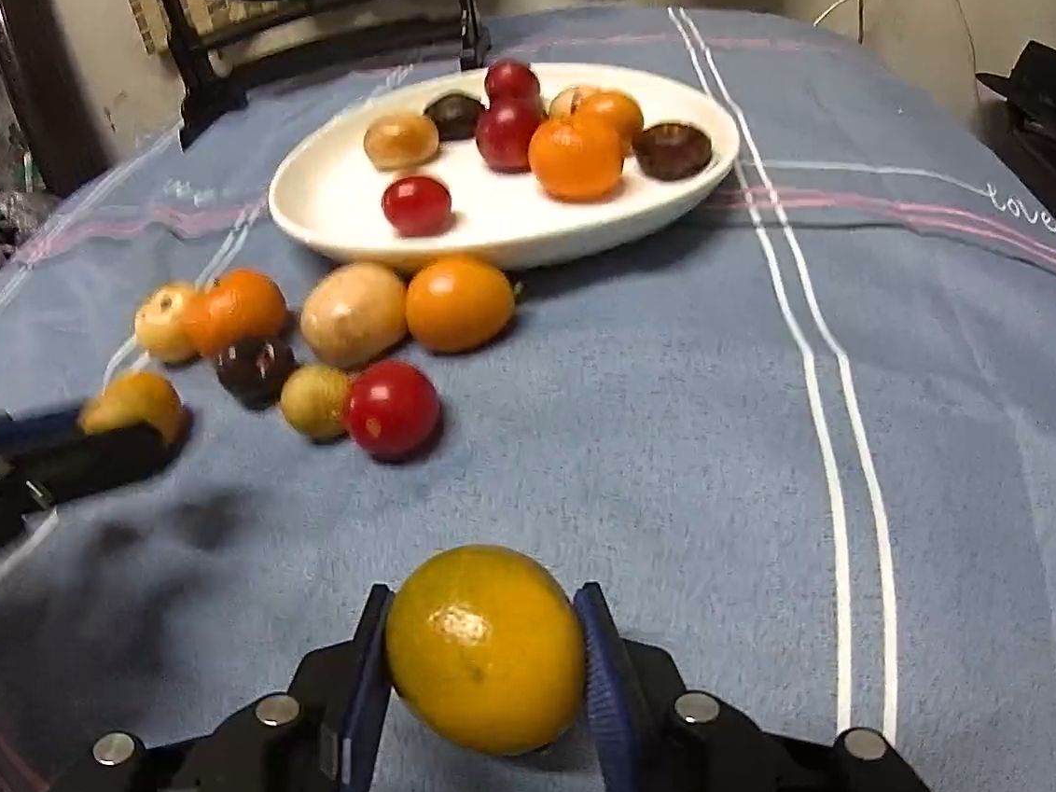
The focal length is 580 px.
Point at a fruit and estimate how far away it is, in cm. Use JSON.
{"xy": [484, 647], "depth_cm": 9.2}
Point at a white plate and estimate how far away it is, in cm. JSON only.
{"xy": [328, 188], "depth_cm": 30.7}
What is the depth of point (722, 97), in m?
0.326
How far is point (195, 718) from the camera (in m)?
0.139
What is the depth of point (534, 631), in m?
0.094
